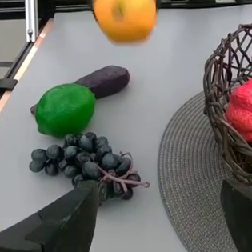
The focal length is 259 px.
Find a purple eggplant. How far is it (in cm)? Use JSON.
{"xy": [105, 78], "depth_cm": 39.5}
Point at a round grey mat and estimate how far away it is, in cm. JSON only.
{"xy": [185, 173], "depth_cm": 31.5}
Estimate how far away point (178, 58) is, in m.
0.46
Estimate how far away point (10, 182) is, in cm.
32.6
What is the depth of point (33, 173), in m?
0.33
